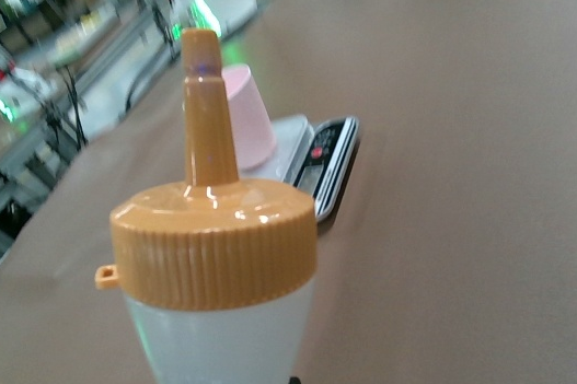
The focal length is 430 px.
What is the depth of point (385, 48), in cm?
55.0
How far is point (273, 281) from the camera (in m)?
0.098
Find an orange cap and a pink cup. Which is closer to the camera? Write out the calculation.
Orange cap: pixel (214, 241), depth ≈ 9.1 cm
Pink cup: pixel (252, 131), depth ≈ 41.6 cm
Depths: 9.1 < 41.6
Answer: orange cap
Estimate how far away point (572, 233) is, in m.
0.279
